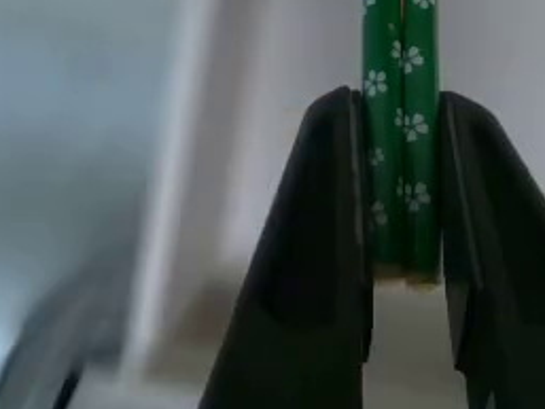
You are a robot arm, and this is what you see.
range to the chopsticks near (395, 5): 13 cm
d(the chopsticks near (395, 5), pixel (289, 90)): 52 cm
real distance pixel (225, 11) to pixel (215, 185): 15 cm
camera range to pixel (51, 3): 78 cm
